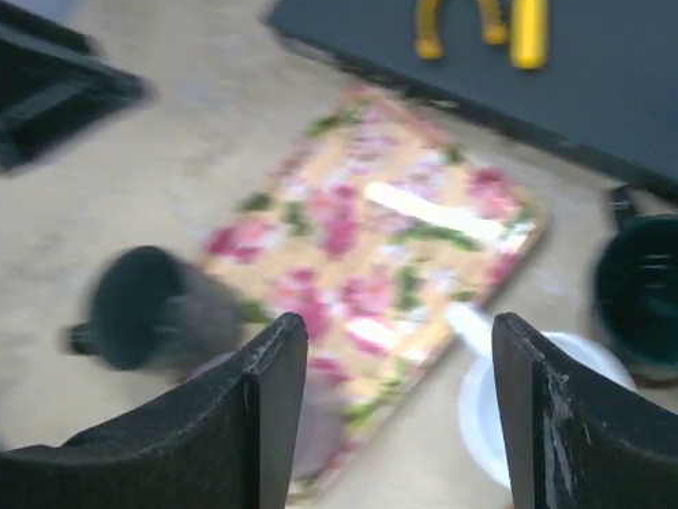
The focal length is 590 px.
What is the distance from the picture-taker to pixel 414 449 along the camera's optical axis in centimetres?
42.0

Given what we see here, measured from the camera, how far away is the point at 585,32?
0.422 metres

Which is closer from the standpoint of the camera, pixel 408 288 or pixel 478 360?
pixel 478 360

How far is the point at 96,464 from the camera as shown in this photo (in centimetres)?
5.1

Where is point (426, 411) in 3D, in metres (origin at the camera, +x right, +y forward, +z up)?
(0.064, 0.426, -0.114)

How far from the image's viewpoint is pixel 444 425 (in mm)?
418

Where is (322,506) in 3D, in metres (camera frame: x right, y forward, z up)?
(-0.011, 0.433, -0.184)

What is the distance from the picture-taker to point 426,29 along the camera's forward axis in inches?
18.12

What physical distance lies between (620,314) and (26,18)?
0.410 metres

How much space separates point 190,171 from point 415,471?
34.1 centimetres

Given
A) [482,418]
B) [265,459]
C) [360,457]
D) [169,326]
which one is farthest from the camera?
[169,326]

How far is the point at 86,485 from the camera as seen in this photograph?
1.94 inches

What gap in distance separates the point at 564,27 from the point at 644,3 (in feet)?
0.195

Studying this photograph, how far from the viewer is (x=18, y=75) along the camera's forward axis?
0.289m

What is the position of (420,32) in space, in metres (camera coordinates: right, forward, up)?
(0.065, 0.459, 0.173)

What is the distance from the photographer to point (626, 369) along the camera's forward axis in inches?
13.36

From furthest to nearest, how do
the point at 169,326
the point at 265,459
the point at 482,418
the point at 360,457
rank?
the point at 169,326 > the point at 360,457 > the point at 482,418 > the point at 265,459

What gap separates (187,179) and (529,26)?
13.10 inches

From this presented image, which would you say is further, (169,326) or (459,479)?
(169,326)

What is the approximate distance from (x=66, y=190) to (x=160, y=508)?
2.051ft

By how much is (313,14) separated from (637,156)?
0.986 feet

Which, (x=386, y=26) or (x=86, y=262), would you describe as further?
(x=86, y=262)

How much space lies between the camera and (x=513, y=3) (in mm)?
450
